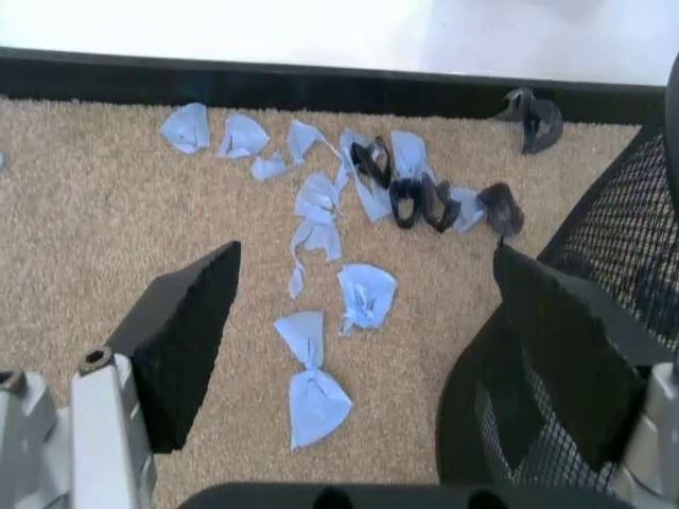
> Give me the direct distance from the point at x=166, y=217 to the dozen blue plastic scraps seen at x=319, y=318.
18.9 cm
